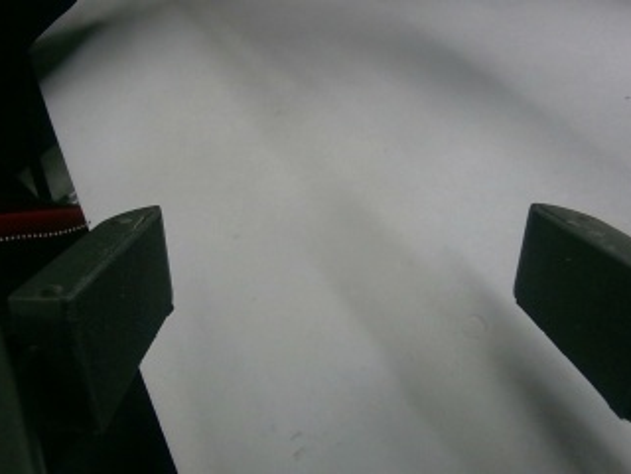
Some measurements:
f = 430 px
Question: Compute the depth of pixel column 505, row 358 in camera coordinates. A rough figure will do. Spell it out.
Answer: twelve centimetres

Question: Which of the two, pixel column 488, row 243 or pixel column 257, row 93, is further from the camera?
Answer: pixel column 257, row 93

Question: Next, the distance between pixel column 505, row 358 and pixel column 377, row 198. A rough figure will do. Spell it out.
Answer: seven centimetres

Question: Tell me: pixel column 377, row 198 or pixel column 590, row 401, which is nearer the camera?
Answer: pixel column 590, row 401

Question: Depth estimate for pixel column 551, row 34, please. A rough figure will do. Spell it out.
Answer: sixteen centimetres

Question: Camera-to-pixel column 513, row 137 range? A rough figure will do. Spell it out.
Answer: fifteen centimetres

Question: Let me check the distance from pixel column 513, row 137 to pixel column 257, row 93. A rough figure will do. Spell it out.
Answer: twelve centimetres

